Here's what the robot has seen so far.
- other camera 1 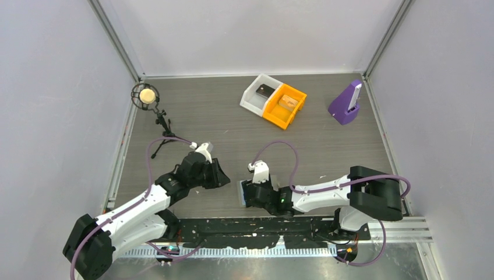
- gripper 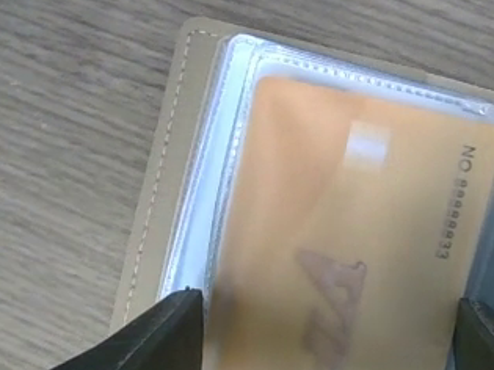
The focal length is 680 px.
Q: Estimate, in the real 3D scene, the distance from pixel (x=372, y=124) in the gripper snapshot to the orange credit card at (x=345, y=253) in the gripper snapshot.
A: 28 millimetres
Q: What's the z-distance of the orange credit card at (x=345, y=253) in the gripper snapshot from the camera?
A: 145 millimetres
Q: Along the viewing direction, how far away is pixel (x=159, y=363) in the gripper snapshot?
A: 113 millimetres
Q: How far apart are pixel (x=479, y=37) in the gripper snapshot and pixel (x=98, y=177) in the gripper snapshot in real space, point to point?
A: 98 millimetres
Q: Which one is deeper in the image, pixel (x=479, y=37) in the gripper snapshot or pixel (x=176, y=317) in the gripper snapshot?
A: Pixel (x=479, y=37) in the gripper snapshot
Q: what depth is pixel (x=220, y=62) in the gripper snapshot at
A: 168 millimetres
